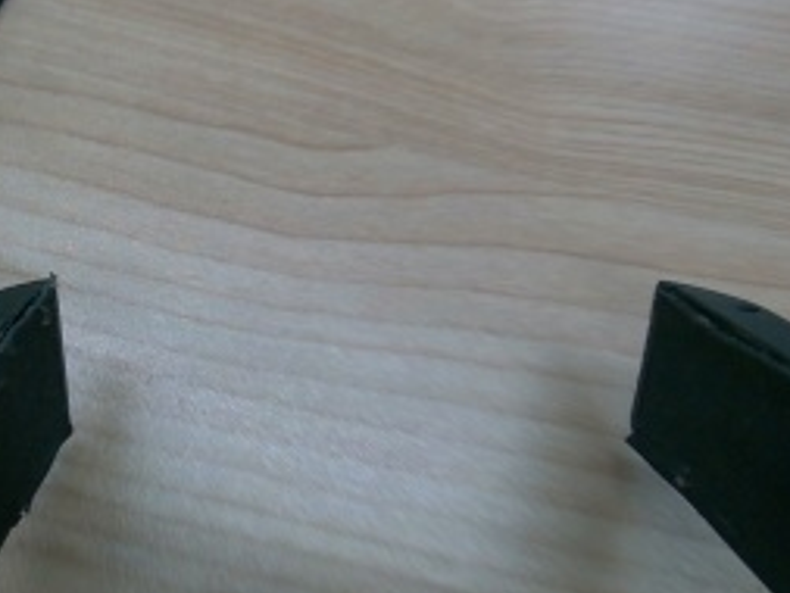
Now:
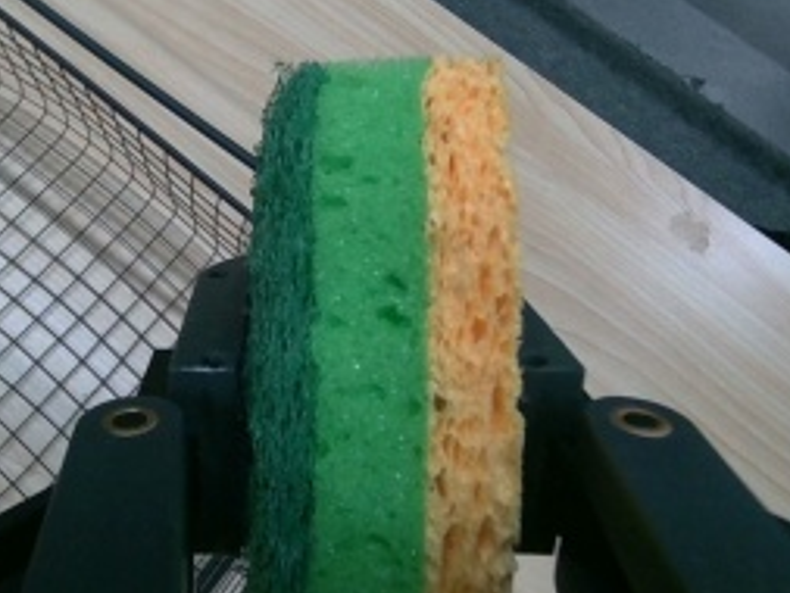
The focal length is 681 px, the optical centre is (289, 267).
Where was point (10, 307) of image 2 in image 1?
out of view
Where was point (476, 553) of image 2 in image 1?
moved
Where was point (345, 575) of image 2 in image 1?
moved
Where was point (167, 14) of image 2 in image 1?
out of view
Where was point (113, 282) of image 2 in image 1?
out of view
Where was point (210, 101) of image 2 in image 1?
out of view
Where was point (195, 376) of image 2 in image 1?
on the gripper
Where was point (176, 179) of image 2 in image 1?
out of view
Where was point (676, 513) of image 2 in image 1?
on the gripper
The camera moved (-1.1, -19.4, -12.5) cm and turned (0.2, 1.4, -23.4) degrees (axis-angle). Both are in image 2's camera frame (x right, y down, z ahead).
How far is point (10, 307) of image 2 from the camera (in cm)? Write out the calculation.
Same point in image 1: out of view, so can't triangulate
Depth by eye: about 28.7 cm
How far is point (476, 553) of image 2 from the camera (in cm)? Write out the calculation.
Same point in image 1: it moved, so can't triangulate
Depth by eye: about 5.8 cm
